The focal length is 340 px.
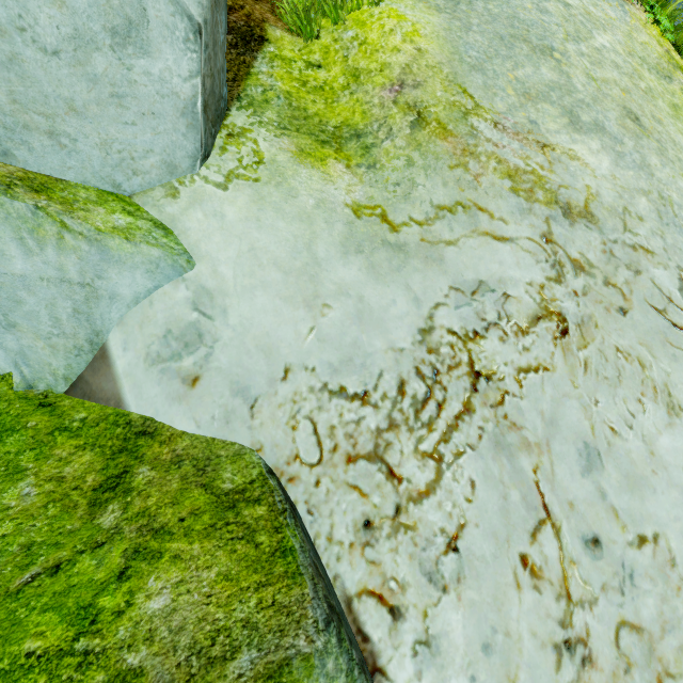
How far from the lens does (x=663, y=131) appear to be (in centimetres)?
306

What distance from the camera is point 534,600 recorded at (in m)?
1.75

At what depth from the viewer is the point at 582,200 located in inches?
96.0

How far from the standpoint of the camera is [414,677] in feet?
5.21

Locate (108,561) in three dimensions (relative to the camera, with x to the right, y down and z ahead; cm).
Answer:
(-87, 83, 128)

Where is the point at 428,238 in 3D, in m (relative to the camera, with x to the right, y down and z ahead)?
(0.57, -0.67, 2.23)

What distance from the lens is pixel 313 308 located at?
6.46 ft

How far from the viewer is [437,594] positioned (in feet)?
5.53

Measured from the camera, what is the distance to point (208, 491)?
5.00 feet

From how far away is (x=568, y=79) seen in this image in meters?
2.90

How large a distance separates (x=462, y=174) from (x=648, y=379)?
1774mm

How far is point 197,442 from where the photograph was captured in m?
1.70

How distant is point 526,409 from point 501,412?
17 cm

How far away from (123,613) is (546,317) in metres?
2.52

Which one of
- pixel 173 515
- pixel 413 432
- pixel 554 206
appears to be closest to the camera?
pixel 173 515

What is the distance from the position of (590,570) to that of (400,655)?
113 centimetres

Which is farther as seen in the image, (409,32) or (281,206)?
(409,32)

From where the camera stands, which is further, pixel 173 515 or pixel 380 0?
pixel 380 0

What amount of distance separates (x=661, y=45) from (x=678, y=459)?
15.9 feet

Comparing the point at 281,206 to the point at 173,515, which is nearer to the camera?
the point at 173,515

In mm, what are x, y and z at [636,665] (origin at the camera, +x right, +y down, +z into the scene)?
(1532, 1682, 1773)

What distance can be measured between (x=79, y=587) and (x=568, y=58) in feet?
15.9

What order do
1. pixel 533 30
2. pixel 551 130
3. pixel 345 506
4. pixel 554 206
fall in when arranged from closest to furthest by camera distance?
pixel 345 506, pixel 554 206, pixel 551 130, pixel 533 30
